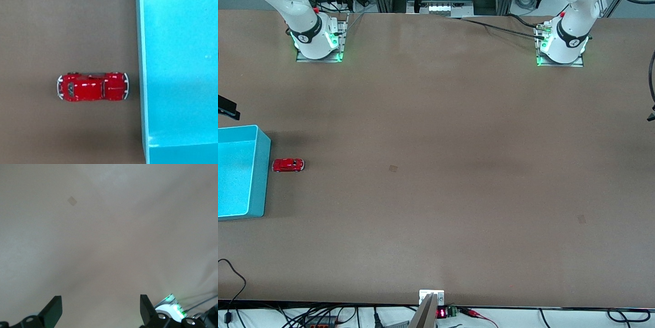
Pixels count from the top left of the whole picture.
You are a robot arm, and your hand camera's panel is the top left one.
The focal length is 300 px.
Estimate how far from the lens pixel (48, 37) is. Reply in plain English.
The camera is separated from pixel (48, 37) by 48.4cm.

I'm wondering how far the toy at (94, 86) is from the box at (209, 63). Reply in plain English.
The direct distance between the box at (209, 63) and the toy at (94, 86) works out to 19.5cm.

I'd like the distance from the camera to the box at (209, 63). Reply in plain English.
The camera is separated from the box at (209, 63) by 50.5cm.

